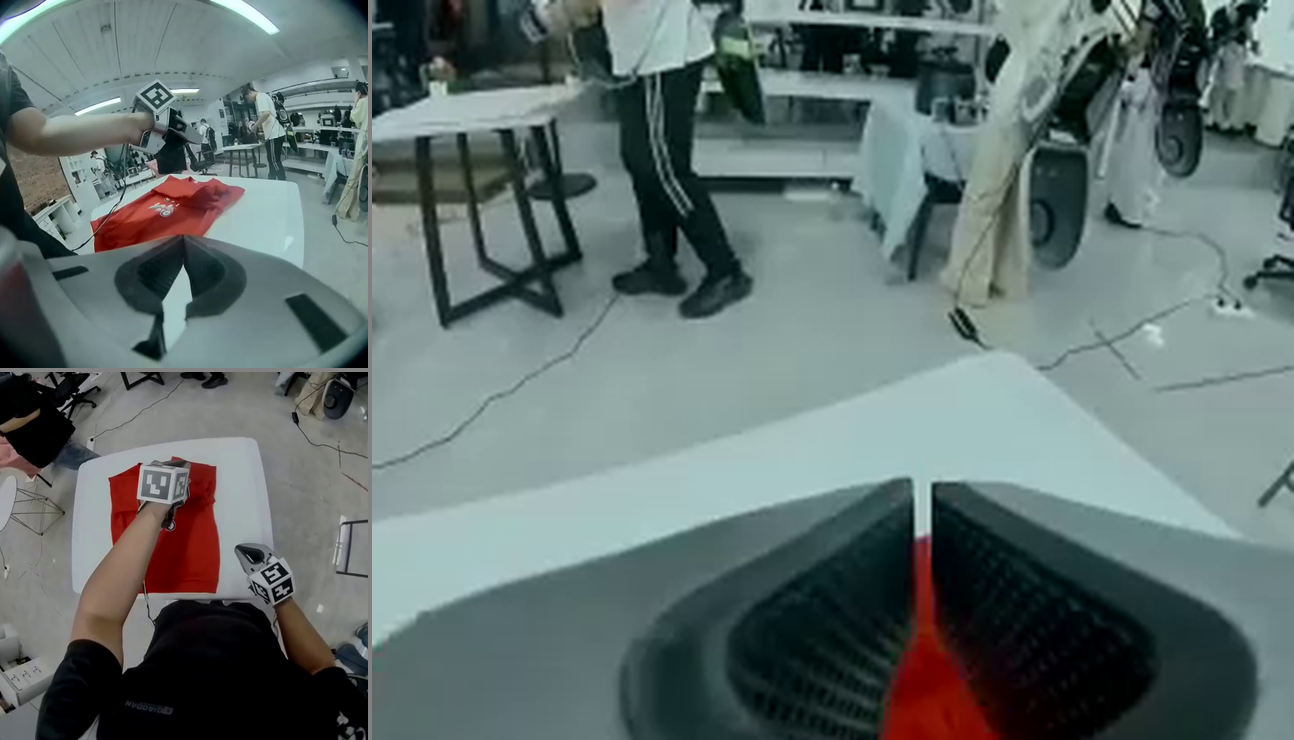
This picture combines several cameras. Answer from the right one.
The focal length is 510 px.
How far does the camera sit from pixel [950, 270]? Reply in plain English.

Pixel [950, 270] lies at roughly 194.8 cm from the camera.

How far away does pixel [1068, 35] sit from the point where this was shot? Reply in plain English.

The estimated depth of pixel [1068, 35] from the camera is 124.8 cm.

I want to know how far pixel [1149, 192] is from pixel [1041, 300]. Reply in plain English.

The straight-line distance between pixel [1149, 192] and pixel [1041, 300] is 139.6 cm.

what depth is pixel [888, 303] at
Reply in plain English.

Measured from the camera, pixel [888, 303] is 196.9 cm away.

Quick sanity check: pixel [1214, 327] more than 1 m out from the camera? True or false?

True.

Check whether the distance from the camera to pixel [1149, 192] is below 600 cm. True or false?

True.

